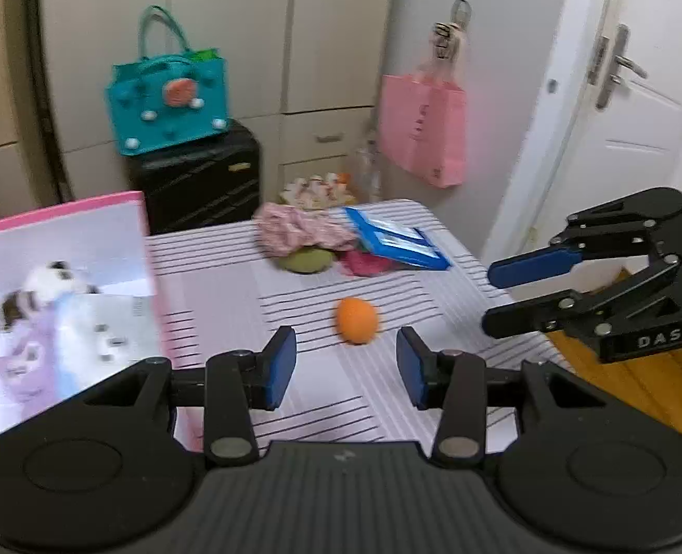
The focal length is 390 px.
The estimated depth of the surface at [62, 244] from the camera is 31.2 centimetres.
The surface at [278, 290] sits 41.4 centimetres from the camera.
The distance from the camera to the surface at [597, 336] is 14.4 centimetres.
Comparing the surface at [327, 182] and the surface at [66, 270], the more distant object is the surface at [327, 182].
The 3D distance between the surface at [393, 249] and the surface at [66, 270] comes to 33.2 centimetres.
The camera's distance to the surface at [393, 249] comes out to 41.1 centimetres.
